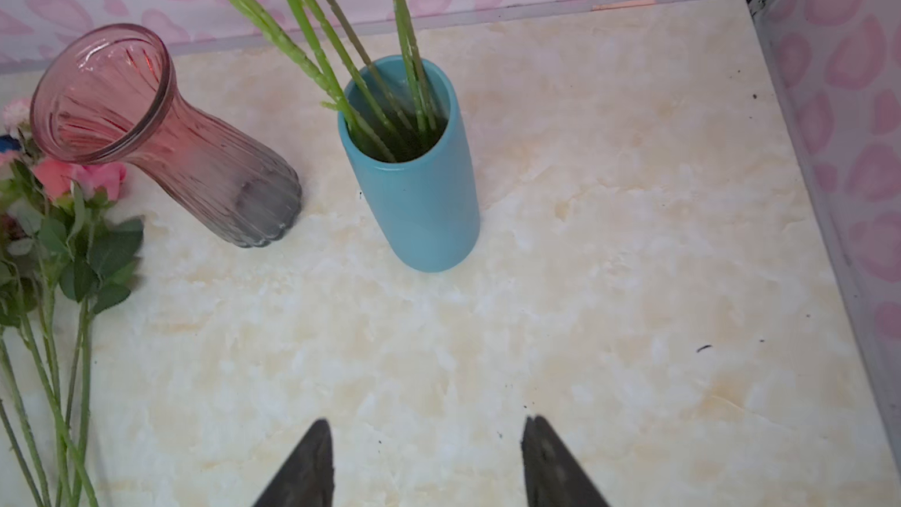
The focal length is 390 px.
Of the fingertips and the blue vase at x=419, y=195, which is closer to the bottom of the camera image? the fingertips
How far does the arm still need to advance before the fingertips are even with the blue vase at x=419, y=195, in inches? about 6 inches
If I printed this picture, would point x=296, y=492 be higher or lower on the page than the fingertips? lower
